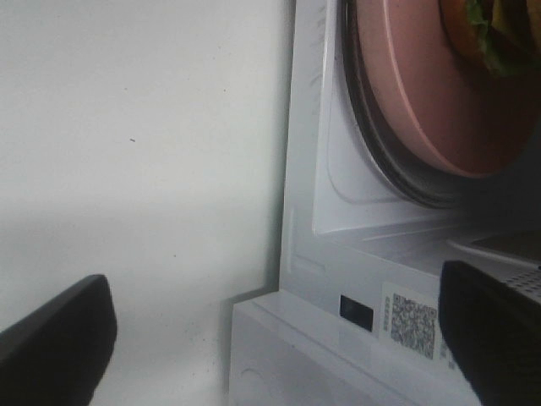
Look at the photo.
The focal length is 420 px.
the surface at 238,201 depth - 0.255 m.
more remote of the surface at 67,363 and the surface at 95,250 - The surface at 95,250.
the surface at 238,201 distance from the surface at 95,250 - 0.084 m.
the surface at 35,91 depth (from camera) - 0.183 m.
